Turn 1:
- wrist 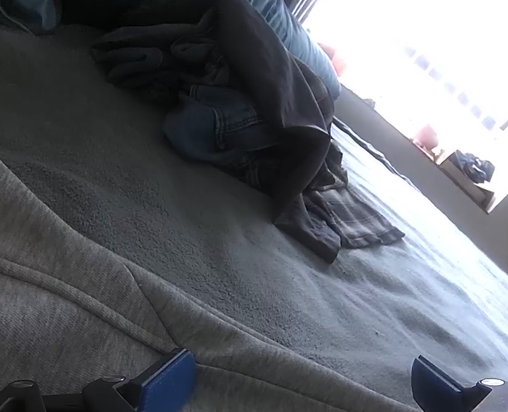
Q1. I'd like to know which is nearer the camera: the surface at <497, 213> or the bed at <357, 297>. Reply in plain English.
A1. The nearer one is the bed at <357, 297>.

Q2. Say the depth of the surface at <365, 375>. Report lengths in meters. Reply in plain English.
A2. Approximately 0.22 m.

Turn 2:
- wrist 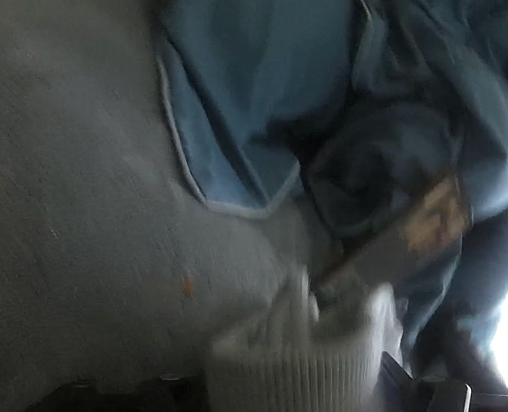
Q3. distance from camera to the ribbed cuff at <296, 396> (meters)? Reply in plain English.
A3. Around 0.09 m.

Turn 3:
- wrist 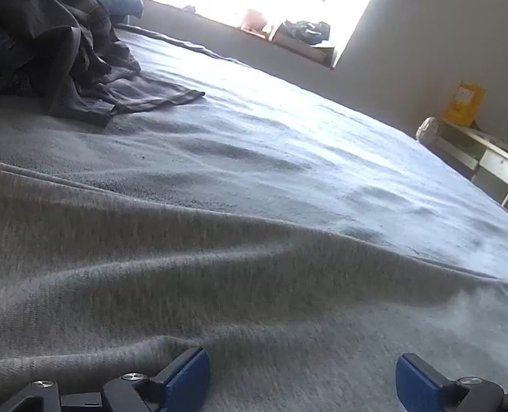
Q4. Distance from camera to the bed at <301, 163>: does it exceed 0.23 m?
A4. yes

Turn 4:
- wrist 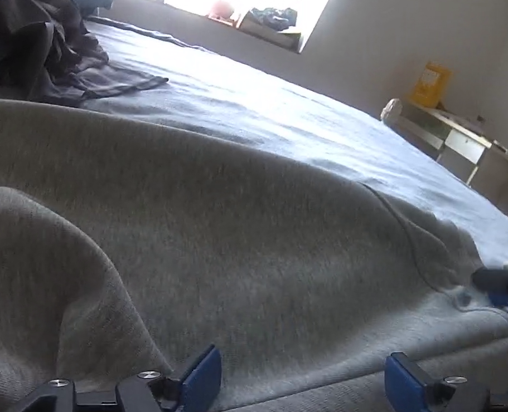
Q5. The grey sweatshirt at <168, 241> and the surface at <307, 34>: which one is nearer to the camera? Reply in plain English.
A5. Should be the grey sweatshirt at <168, 241>.

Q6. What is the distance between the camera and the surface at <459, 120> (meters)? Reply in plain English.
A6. 2.12 m, roughly.

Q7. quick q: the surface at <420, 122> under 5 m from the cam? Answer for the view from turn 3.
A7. yes

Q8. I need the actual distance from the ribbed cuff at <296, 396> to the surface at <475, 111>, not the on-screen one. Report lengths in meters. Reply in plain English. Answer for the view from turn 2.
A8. They're about 0.31 m apart.

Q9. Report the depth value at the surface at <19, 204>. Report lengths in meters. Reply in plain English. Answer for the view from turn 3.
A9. Close to 0.19 m.

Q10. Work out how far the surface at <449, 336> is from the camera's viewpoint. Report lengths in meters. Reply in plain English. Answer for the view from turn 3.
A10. Depth: 0.22 m.

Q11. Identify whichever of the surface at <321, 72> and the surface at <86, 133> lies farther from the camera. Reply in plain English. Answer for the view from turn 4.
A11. The surface at <321, 72>, by depth.

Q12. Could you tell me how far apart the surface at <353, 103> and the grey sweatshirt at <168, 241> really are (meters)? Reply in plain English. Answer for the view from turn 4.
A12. Roughly 2.30 m.

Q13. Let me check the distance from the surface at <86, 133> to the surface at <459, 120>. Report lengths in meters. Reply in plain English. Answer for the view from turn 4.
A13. Close to 2.30 m.

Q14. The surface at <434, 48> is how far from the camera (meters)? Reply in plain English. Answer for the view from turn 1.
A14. 2.29 m, roughly.

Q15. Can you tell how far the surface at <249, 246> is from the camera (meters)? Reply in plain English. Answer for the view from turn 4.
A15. Estimated at 0.24 m.

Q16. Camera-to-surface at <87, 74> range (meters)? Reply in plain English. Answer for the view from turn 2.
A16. Around 0.15 m.

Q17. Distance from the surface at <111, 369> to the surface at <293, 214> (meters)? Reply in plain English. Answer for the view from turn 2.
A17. roughly 0.20 m

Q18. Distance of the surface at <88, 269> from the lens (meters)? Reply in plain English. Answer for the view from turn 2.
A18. 0.12 m, roughly.

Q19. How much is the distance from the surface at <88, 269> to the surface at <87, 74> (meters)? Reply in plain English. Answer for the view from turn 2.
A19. Around 0.08 m, point to point.

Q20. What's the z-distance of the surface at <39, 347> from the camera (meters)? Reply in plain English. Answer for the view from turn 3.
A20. That's 0.13 m.

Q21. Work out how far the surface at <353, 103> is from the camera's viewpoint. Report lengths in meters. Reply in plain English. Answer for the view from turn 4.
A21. That's 2.35 m.

